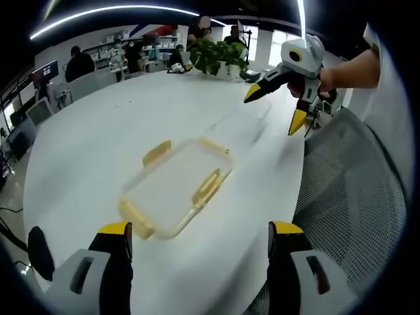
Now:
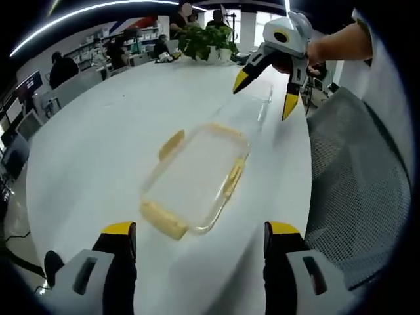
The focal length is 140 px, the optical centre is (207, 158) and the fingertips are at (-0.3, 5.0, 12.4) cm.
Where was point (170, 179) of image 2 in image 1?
[150, 184]
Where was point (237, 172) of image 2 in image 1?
[211, 186]
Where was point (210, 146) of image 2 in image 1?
[196, 159]
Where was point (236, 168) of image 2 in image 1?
[208, 183]
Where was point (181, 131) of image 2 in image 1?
[167, 141]
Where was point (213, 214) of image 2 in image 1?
[179, 223]
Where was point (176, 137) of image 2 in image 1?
[161, 146]
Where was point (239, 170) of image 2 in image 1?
[213, 185]
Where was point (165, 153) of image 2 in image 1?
[149, 160]
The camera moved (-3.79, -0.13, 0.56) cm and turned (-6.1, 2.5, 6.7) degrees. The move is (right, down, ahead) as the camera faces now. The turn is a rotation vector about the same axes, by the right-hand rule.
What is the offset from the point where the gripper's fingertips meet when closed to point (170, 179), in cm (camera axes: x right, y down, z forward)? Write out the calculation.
Same point in image 1: (150, 184)
Lens distortion: too large to triangulate
Depth by eye ~ 19.3 cm
Right of the camera = (x - centre x) * depth / focal length = (170 - 207) * 19.3 / 140 = -5.1 cm
Down from the camera = (y - centre y) * depth / focal length = (179 - 158) * 19.3 / 140 = 2.9 cm
Offset = (right, down, depth) - fingertips = (-5.1, 2.9, 19.3) - (-0.3, 5.0, 12.4) = (-4.8, -2.1, 6.9) cm
Would the fingertips close on that exact spot? no
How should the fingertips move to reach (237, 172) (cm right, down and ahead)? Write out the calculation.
Same point in image 1: (211, 186)
Lens distortion: small
With the camera's turn undone = (211, 186) rotated by (6.1, -2.5, -6.7) degrees = (207, 170)
Parallax in x = 207 - 237 = -30 px
Pixels from centre = 207 - 207 = 0 px
Depth = (focal length * move right - pixels from centre * move ahead) / parallax = (140 * (-3.79) - 0 * 0.56) / (-30) = (-530.6 - 0) / (-30) = -530.6 / (-30) = 17.7 cm
Right of the camera = (x - centre x) * depth / focal length = (237 - 207) * 17.7 / 140 = 3.8 cm
Down from the camera = (y - centre y) * depth / focal length = (172 - 158) * 17.7 / 140 = 1.8 cm
Offset = (right, down, depth) - fingertips = (3.8, 1.8, 17.7) - (-0.3, 5.0, 12.4) = (4.1, -3.2, 5.3) cm
Would the fingertips close on that exact spot? no
